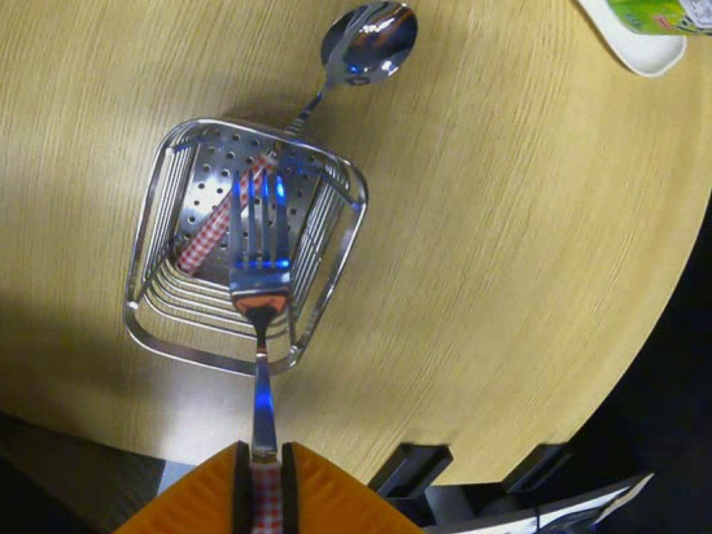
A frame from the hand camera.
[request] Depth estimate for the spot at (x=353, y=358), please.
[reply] About 11.5 inches.
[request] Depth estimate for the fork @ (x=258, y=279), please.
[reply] About 6.0 inches.
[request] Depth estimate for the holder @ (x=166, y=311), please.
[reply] About 9.8 inches.
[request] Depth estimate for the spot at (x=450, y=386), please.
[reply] About 12.7 inches.
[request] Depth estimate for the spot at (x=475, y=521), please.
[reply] About 16.6 inches.
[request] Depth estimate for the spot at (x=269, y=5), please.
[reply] About 7.6 inches.
